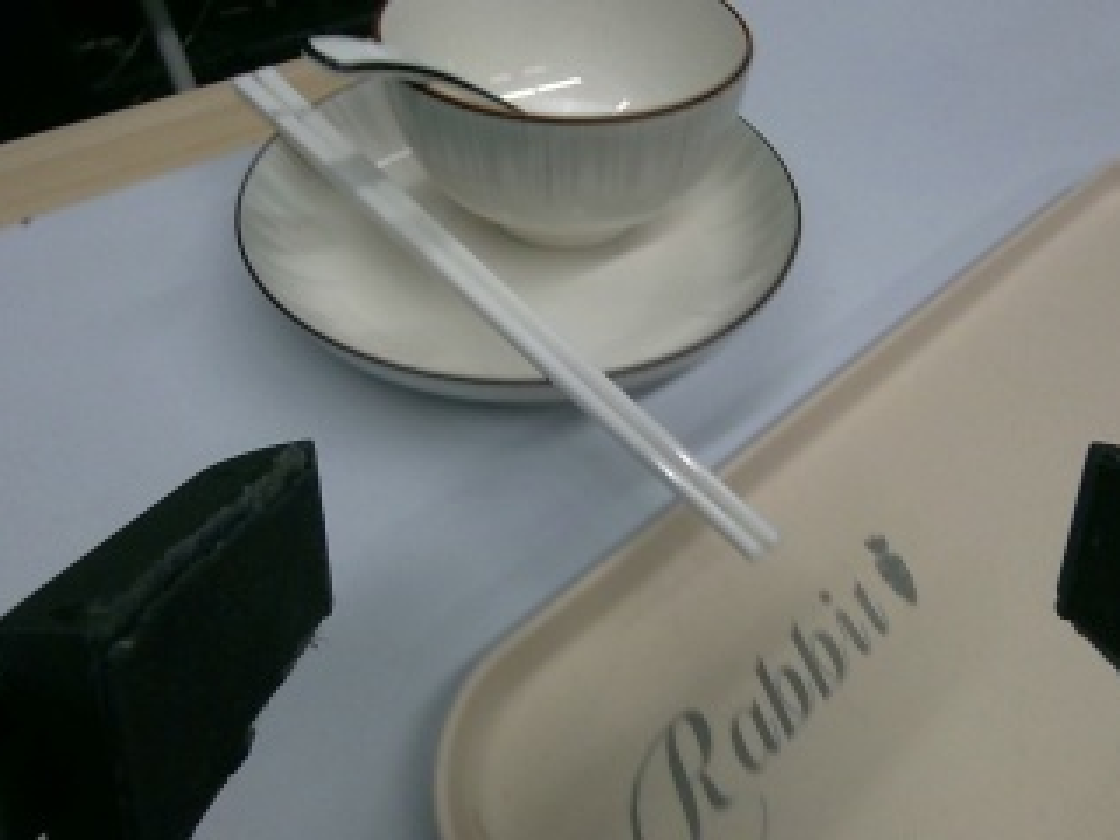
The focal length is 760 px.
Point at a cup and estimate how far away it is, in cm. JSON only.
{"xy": [617, 71], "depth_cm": 27.1}
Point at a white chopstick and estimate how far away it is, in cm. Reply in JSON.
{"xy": [302, 127], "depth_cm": 24.9}
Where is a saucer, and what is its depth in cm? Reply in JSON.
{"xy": [645, 299], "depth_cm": 25.2}
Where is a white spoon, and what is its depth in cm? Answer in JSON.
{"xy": [344, 54], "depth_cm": 18.2}
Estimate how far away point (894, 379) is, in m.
0.243
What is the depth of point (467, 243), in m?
0.264
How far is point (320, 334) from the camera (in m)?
0.201
